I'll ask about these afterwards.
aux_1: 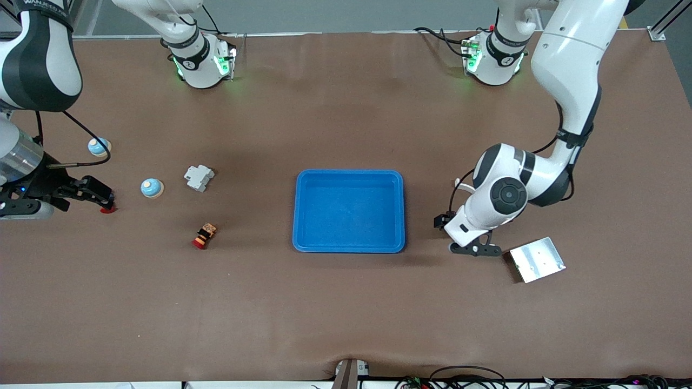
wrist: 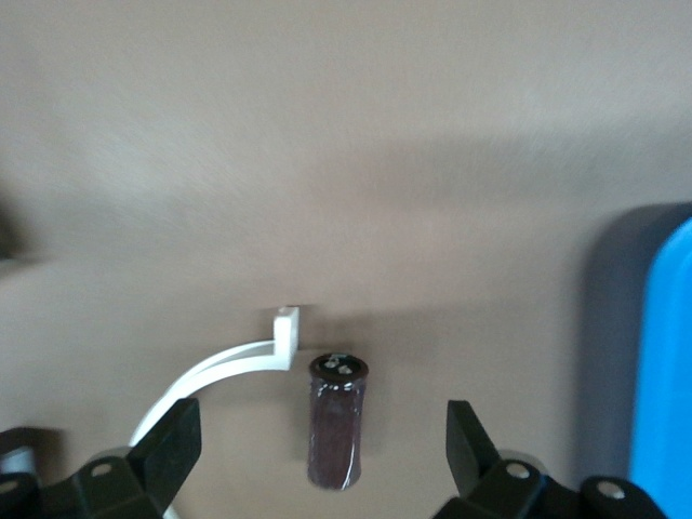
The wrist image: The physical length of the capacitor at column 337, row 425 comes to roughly 7 cm.
